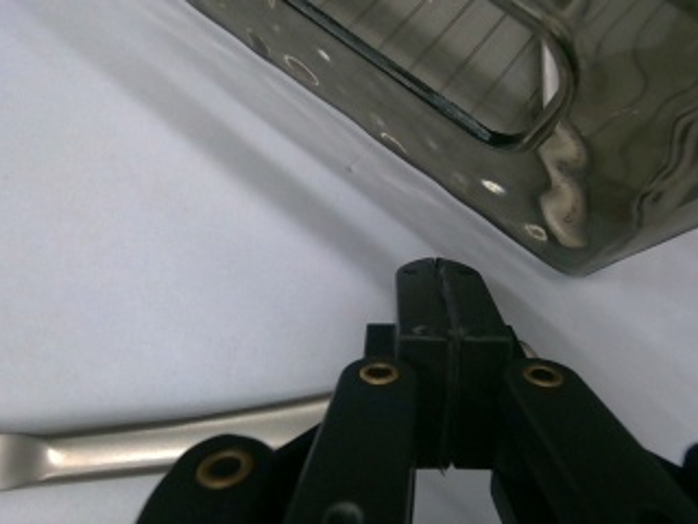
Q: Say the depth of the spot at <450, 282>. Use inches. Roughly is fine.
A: 3 in
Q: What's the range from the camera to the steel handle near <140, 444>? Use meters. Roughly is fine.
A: 0.11 m
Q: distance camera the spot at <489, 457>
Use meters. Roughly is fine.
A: 0.07 m
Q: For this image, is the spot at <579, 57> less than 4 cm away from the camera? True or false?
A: False
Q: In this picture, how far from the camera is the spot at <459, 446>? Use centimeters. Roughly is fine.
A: 7 cm
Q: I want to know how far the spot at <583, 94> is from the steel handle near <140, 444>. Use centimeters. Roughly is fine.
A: 11 cm
